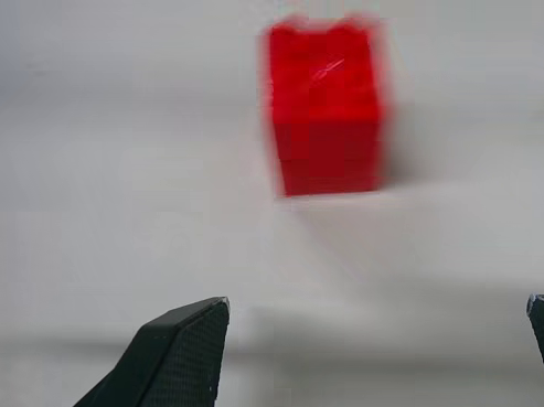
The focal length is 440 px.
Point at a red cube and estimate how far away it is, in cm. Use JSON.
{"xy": [326, 105], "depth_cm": 10.3}
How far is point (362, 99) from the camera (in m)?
0.104
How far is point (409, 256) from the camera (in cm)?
12.5
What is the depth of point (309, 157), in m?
0.116
